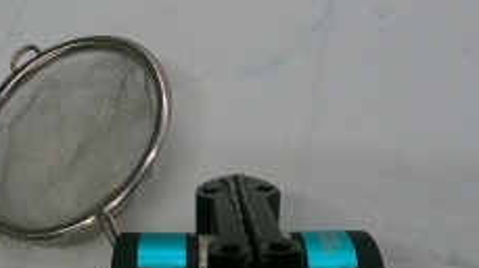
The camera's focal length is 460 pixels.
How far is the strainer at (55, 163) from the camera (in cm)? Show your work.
Actual size ~ 6.5 cm
Opposite edges: (19, 236), (118, 38)
Size in the image = sqrt((118 - 19)**2 + (236 - 38)**2) = 221 px
Distance from the camera = focal length * actual size / size in the image = 460 * 6.5 / 221 = 13.5 cm
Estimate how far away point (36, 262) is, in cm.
13.4
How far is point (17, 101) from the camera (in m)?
0.15
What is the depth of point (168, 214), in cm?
11.9
